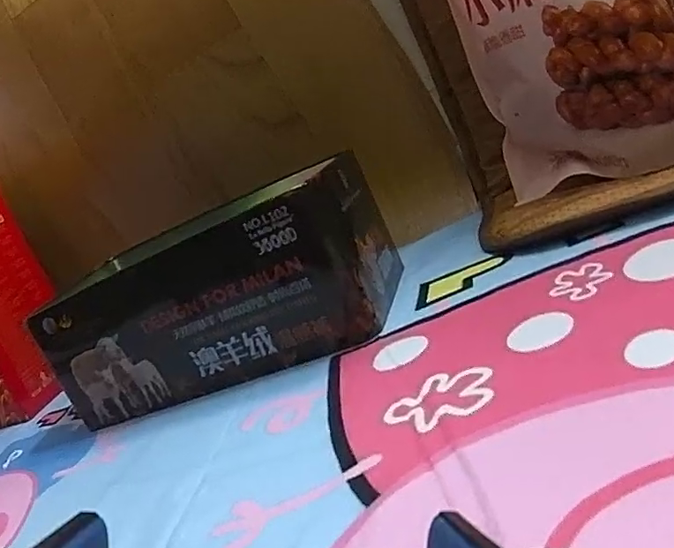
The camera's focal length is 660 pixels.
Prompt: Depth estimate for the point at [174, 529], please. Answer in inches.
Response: Estimated at 9.1 in.

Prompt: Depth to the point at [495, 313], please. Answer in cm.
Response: Depth: 28.1 cm.

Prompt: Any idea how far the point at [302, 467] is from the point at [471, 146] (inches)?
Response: Somewhere around 11.8 in.

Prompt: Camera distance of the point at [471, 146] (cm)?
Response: Maybe 46.0 cm.

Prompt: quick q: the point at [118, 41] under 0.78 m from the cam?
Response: Yes

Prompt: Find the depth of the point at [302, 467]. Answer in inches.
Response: Roughly 9.2 in.

